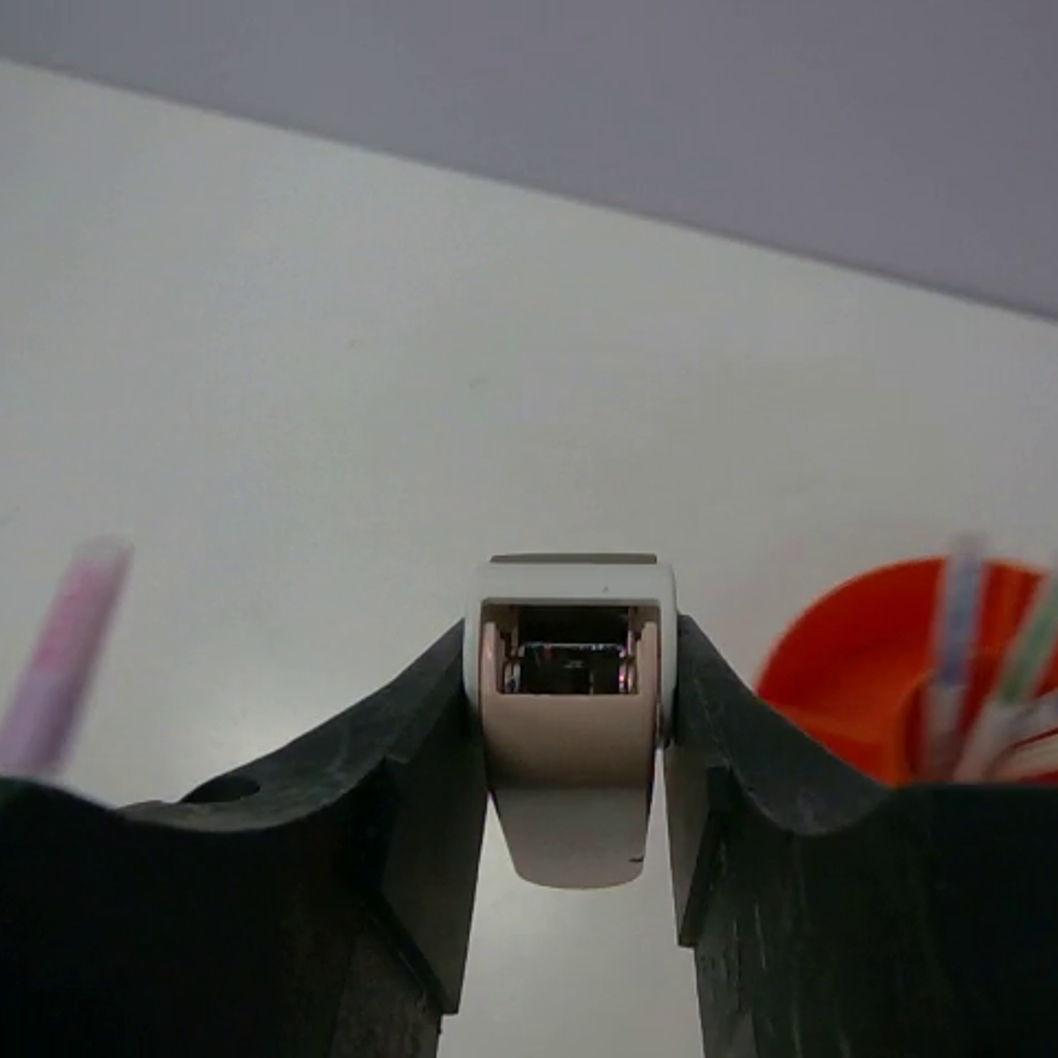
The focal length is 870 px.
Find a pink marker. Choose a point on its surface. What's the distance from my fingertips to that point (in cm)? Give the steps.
Where the fingertips would meet: pixel (578, 634), depth: about 14.9 cm
Pink marker: pixel (31, 739), depth: about 38.6 cm
Ahead = object depth - fingertip depth = 38.6 - 14.9 = 23.7 cm
Right of the fingertips: about -25.6 cm
Down from the fingertips: about 7.9 cm
Total distance = sqrt(ahead^2 + right^2 + down^2) = sqrt(23.7^2 + (-25.6)^2 + 7.9^2) = 35.8 cm
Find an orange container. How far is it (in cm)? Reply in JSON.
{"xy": [845, 673], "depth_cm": 31.6}
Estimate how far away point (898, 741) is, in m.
0.263
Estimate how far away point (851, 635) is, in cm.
31.1
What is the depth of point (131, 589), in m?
0.435
